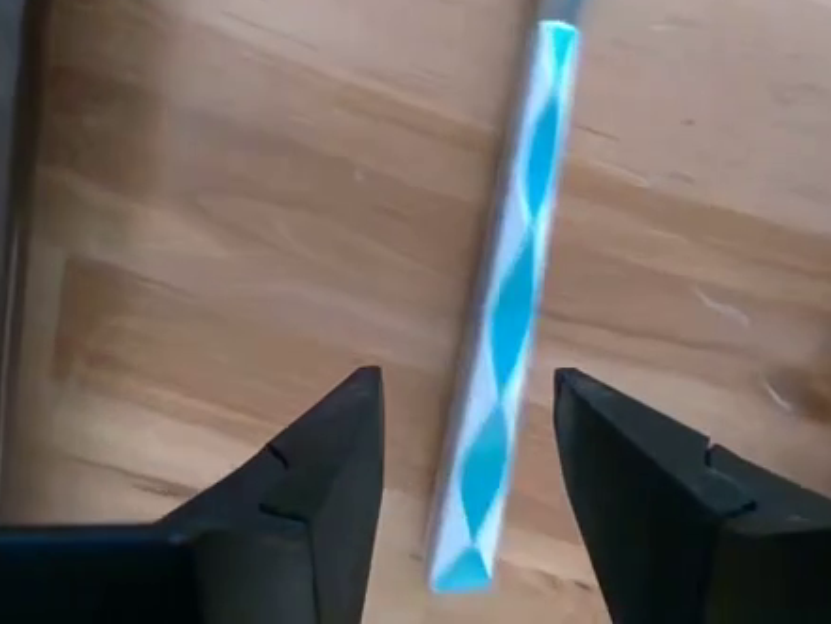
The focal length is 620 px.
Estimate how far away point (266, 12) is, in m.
0.11
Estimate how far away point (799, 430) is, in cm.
14.6
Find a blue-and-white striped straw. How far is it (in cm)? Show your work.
Position in the image: (507, 285)
Edges: (482, 261), (543, 273)
Span in the image = sqrt((543 - 482)^2 + (273 - 261)^2) = 62 px
Physical span ≈ 1.3 cm
Depth = focal length * physical span / span in the image = 620 * 1.3 / 62 = 13.0 cm
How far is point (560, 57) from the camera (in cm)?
11.4
